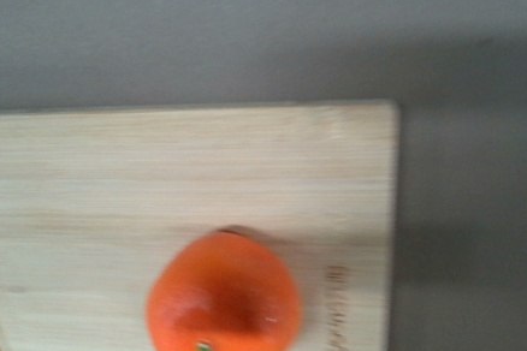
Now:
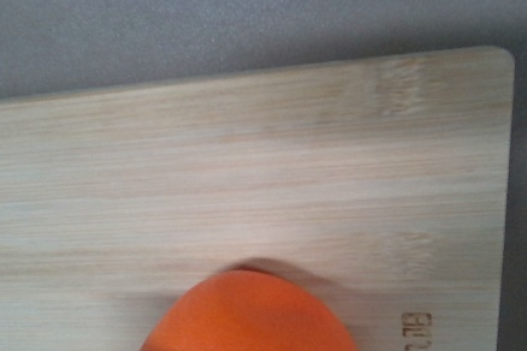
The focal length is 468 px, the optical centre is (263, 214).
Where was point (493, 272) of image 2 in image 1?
[385, 241]
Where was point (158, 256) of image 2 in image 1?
[168, 221]
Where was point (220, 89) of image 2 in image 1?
[216, 115]
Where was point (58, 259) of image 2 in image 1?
[98, 220]
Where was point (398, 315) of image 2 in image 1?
[324, 267]
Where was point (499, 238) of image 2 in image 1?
[388, 220]
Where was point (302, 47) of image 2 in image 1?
[270, 90]
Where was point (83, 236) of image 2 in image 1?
[117, 205]
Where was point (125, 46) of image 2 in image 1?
[154, 80]
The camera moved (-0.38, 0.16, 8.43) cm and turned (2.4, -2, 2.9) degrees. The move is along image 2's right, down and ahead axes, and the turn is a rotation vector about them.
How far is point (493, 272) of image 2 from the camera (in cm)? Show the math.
Match in image 1: (385, 241)
Lens distortion: small
Without the rotation = (385, 241) rotated by (-2.4, 2, -2.9) degrees = (405, 254)
Disparity in x = 405 - 493 = -88 px
Pixels from centre = 405 - 263 = 142 px
Depth = (focal length * move right - pixels from centre * move ahead) / disparity = (468 * (-0.38) - 142 * 8.43) / (-88) = (-177.84 - 1197.06) / (-88) = -1374.9 / (-88) = 15.6 cm
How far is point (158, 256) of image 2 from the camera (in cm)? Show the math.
Match in image 1: (168, 221)
Lens distortion: small
Without the rotation = (168, 221) rotated by (-2.4, 2, -2.9) degrees = (186, 245)
Disparity in x = 186 - 158 = 28 px
Pixels from centre = 186 - 263 = -77 px
Depth = (focal length * move right - pixels from centre * move ahead) / disparity = (468 * (-0.38) - (-77) * 8.43) / 28 = (-177.84 - (-649.11)) / 28 = 471.27 / 28 = 16.8 cm
